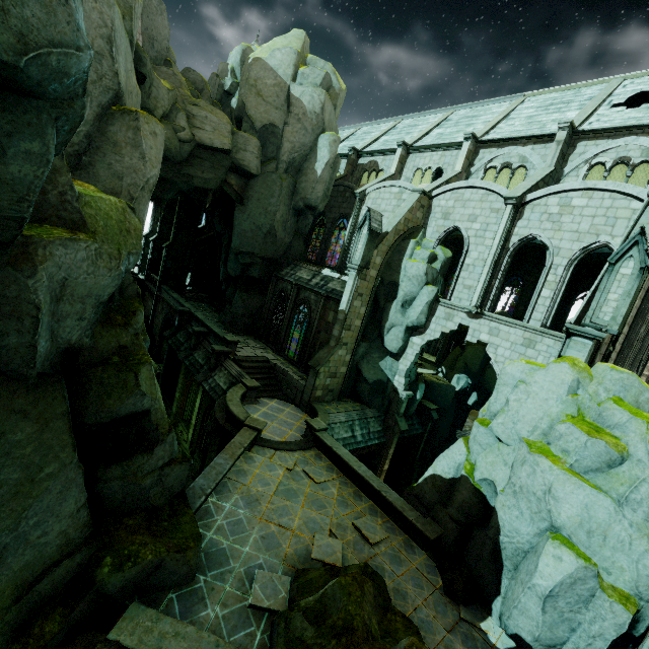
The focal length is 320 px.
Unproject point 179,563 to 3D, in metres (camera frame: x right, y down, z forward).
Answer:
(-3.74, 6.19, 8.41)

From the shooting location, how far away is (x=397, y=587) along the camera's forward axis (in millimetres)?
10398

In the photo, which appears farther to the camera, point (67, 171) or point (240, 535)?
point (240, 535)

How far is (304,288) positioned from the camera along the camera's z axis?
79.0ft

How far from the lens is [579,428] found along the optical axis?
9484 millimetres

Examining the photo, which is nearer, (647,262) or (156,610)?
(156,610)

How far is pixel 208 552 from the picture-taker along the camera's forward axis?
9.65 m

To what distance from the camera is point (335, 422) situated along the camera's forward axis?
19.6 m

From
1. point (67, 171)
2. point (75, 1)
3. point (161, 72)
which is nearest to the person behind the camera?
point (75, 1)

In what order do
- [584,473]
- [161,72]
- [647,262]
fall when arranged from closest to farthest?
[584,473]
[647,262]
[161,72]

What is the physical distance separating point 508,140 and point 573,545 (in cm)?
2306

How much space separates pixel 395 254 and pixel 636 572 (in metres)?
17.5

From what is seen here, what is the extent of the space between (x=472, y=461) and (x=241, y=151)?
77.0 ft

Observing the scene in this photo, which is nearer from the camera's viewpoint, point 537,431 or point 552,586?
point 552,586

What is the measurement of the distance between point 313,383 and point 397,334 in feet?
20.9

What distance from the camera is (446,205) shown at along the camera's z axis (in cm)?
2083

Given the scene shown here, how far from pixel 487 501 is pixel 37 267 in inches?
584

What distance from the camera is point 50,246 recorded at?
250 inches

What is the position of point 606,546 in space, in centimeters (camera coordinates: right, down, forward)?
(728, 571, 837)

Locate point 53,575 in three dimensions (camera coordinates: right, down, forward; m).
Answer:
(-5.75, 5.32, 6.88)

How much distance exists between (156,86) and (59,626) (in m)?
20.4

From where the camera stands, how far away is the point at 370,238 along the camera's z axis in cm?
1925

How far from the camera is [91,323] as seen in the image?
8.29m
